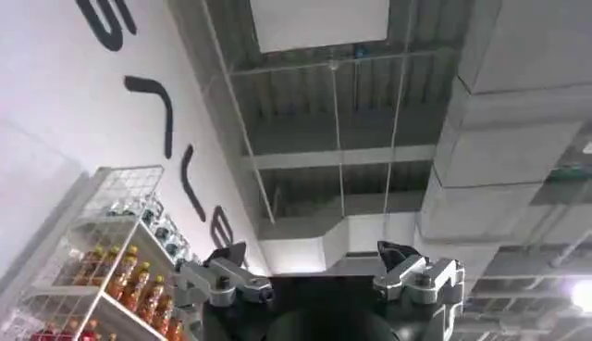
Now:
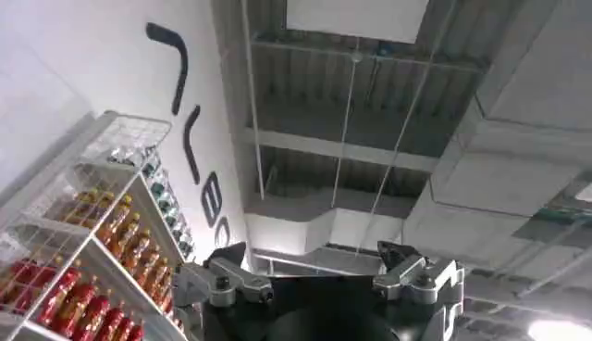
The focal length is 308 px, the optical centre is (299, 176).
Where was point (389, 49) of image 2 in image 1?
[364, 50]
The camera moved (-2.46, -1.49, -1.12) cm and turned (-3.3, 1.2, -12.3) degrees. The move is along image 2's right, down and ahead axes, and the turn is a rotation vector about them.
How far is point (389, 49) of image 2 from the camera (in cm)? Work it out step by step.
Match in image 1: (364, 50)
Lens distortion: small
Without the rotation = (364, 50) rotated by (3.3, -1.2, 12.3) degrees = (387, 46)
Parallax in y = 46 − 49 = -3 px, too small to triangulate
Depth ≈ 212.6 cm
